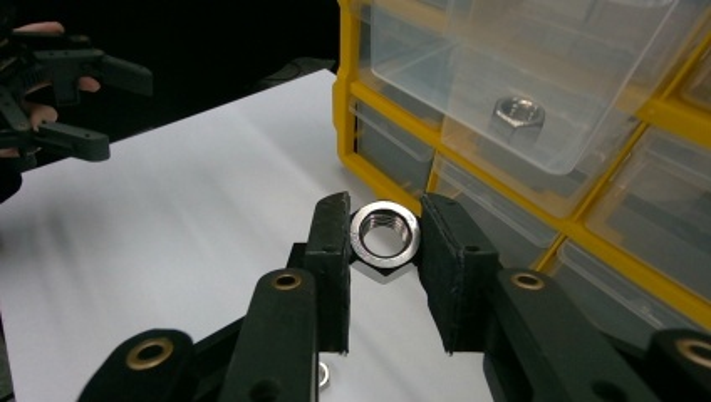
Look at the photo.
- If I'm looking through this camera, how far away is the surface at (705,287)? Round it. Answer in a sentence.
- The distance from the camera to the surface at (705,287) comes out to 20cm.
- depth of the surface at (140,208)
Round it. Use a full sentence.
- The distance between the lens and the surface at (140,208) is 40cm.
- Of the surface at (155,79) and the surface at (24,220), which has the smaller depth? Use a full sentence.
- Of the surface at (155,79) and the surface at (24,220), nearest the camera position is the surface at (24,220).
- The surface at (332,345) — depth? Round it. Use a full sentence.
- The distance between the lens and the surface at (332,345) is 8cm.
